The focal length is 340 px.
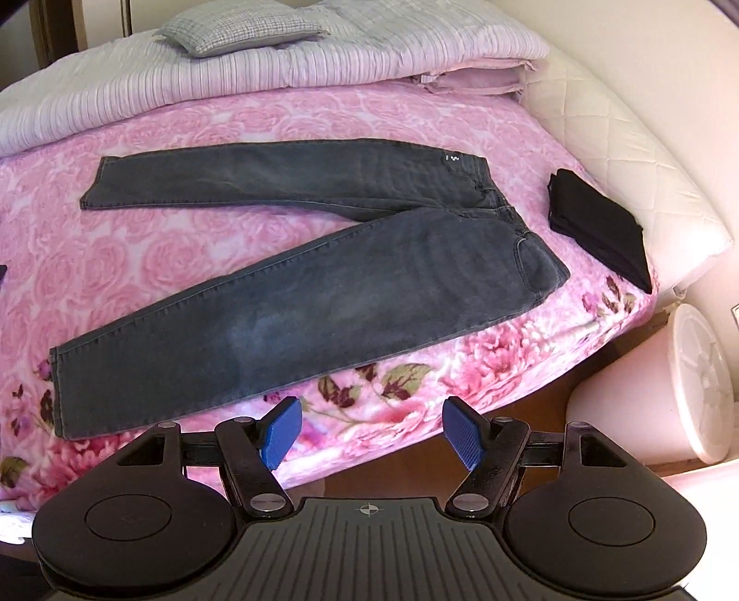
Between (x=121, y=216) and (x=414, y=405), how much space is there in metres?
0.60

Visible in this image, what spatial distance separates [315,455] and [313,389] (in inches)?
3.36

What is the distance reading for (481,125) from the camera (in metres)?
0.82

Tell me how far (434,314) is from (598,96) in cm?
106.8

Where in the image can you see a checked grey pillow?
(240,32)

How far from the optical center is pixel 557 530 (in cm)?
4.7

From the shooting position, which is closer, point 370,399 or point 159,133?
point 370,399

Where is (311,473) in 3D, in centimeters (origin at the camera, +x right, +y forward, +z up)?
(-6.9, 45.1, -20.7)

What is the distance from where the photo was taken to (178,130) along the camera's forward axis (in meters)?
0.61

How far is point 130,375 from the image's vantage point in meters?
0.39

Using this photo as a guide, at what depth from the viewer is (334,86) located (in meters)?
0.78

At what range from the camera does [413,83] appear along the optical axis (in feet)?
2.82

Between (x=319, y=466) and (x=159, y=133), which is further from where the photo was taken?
(x=159, y=133)

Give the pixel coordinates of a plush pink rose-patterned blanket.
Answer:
(138, 250)

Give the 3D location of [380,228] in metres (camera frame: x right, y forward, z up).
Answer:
(0.032, 0.563, 0.160)

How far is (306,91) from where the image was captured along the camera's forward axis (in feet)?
2.43

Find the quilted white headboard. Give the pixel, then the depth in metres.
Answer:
(613, 153), 0.792 metres

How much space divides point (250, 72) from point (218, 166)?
1.135 ft

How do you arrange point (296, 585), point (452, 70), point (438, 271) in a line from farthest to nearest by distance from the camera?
1. point (452, 70)
2. point (438, 271)
3. point (296, 585)

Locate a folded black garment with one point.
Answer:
[600,231]

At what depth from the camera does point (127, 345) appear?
40.5cm
